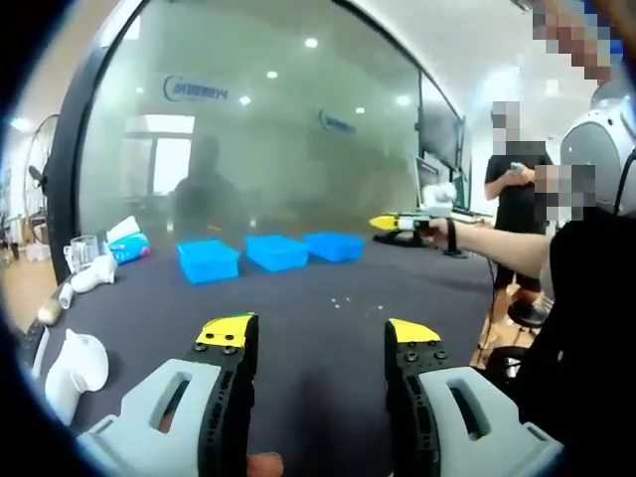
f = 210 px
**is pixel (x=228, y=302) more distant from the lens than pixel (x=413, y=78)**
Nope.

**I need to know which is nearer the camera, the bins located at (x=273, y=252) or pixel (x=241, y=361). Answer in a sentence.**
Of the bins located at (x=273, y=252) and pixel (x=241, y=361), nearest the camera position is pixel (x=241, y=361).

**Tell me the distance between the camera and pixel (x=419, y=257). Answer in a sentence.**
Measured from the camera, pixel (x=419, y=257) is 658 mm away.

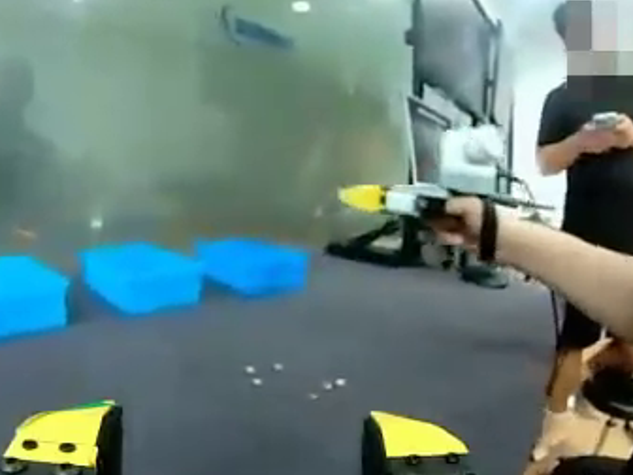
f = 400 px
**is pixel (x=59, y=366) more distant from the lens than pixel (x=449, y=285)**
Nope.

**I need to know which is nearer the camera, the dark table located at (x=198, y=430) or pixel (x=85, y=89). Answer in a sentence.**
Of the dark table located at (x=198, y=430) and pixel (x=85, y=89), nearest the camera position is the dark table located at (x=198, y=430).

**Tell me the distance between the camera and the loose hardware located at (x=277, y=366). Answer in a sentence.**
Measured from the camera, the loose hardware located at (x=277, y=366) is 355 mm away.

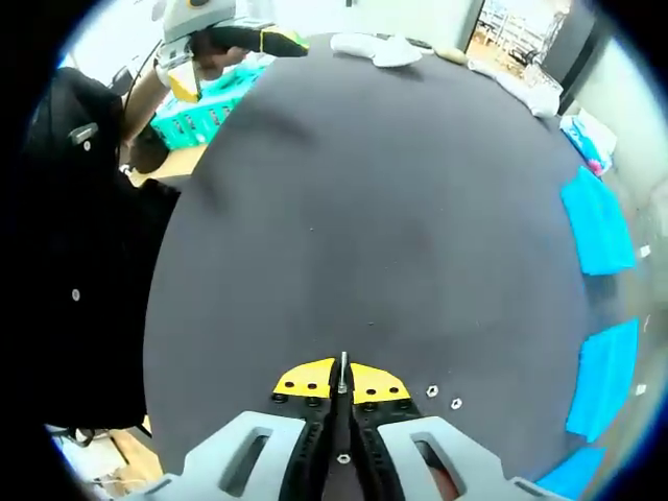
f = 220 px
**I need to know which is nearer the camera, pixel (x=459, y=391) or pixel (x=388, y=152). Answer in a sentence.**
Of pixel (x=459, y=391) and pixel (x=388, y=152), nearest the camera position is pixel (x=459, y=391).

**Tell me the distance between the camera and the dark tabletop located at (x=387, y=209). Answer in a sentence.**
Measured from the camera, the dark tabletop located at (x=387, y=209) is 151 mm away.

